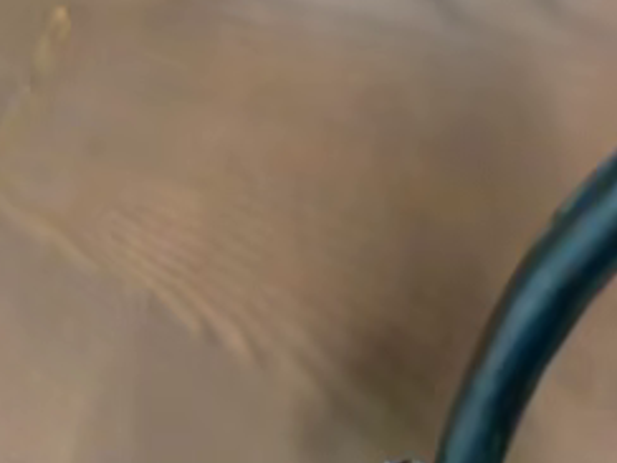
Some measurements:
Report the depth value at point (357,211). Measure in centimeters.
47
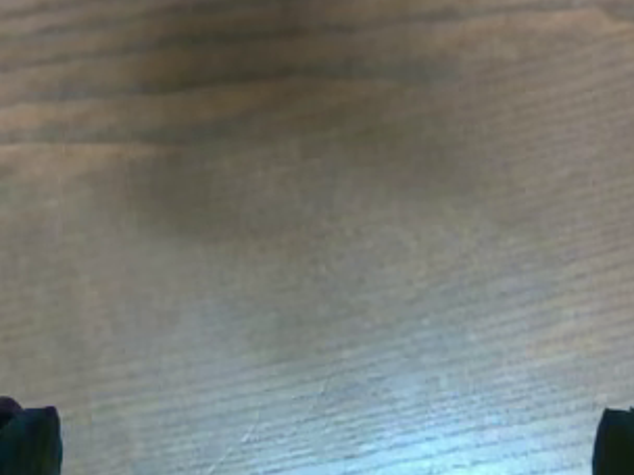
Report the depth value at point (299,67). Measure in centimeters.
24
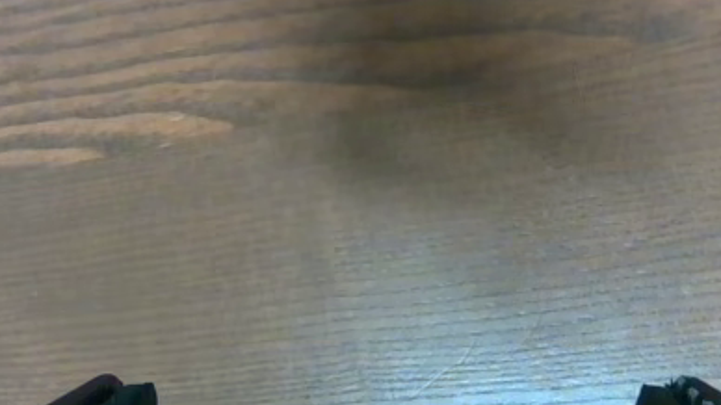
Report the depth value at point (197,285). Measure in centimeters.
26
